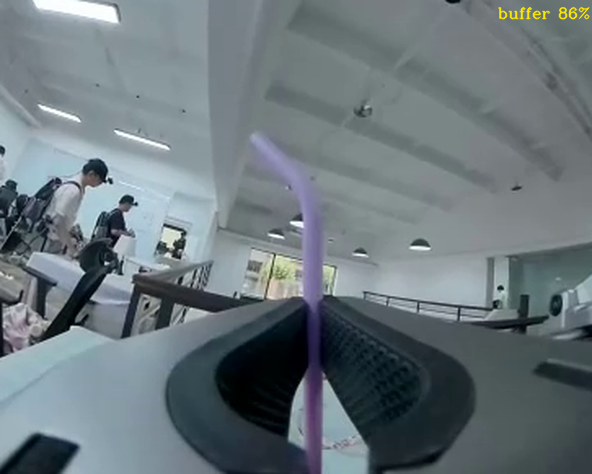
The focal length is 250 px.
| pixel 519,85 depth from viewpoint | 1.95 m |
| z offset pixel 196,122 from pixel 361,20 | 2.95 m |
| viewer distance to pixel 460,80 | 2.24 m |
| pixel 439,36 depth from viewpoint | 1.75 m |
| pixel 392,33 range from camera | 1.90 m |
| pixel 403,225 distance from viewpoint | 6.99 m |
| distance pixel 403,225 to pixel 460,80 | 5.14 m |
